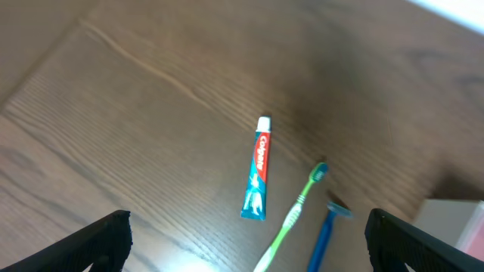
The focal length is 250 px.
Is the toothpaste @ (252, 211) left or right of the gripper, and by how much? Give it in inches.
In the left-right direction, the toothpaste @ (252, 211) is displaced from the claw by 0.5 inches to the right.

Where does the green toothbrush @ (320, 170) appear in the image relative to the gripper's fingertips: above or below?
The green toothbrush @ (320, 170) appears above the gripper's fingertips in the image.

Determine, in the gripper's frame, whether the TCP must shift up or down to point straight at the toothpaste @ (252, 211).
To aim directly at the toothpaste @ (252, 211), the end effector must shift, in its own frame, down.

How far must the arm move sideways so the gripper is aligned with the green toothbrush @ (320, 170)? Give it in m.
I need to move sideways to line up with the green toothbrush @ (320, 170), and the move is 0.112 metres to the right.

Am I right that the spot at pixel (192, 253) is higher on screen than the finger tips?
No.

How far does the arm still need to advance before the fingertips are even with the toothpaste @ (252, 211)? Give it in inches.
The gripper's remaining advance to be level with the toothpaste @ (252, 211) is 7.7 inches.

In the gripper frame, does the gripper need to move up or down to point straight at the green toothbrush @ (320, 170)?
In the tool frame, the vertical direction toward the green toothbrush @ (320, 170) is down.

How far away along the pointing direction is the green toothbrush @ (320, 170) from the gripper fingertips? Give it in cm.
Ignoring sideways offset, the green toothbrush @ (320, 170) is ahead of the fingertips along the tool axis by 23.0 centimetres.

